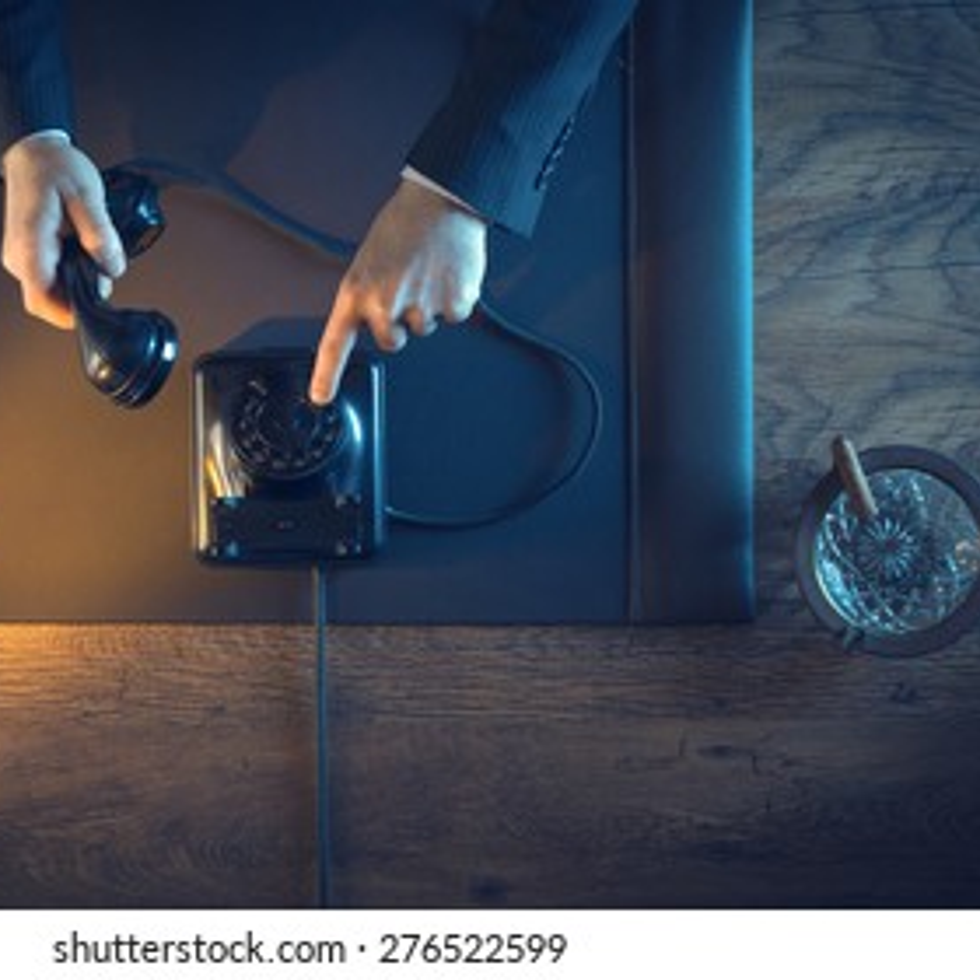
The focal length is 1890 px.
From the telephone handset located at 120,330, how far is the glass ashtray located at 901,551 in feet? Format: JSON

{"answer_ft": 2.2}

